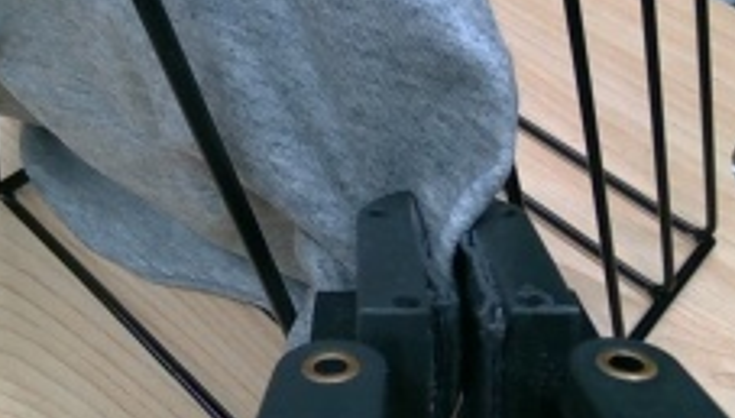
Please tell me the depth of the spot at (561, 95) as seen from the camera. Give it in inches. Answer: Maybe 11.3 inches.
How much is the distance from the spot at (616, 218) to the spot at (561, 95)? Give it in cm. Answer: Around 6.2 centimeters, point to point.
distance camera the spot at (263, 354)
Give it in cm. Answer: 21.2 centimeters.
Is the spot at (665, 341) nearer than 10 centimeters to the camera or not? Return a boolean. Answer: false
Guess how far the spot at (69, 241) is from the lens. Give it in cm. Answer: Estimated at 23.2 centimeters.
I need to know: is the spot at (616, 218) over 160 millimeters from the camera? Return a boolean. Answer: true
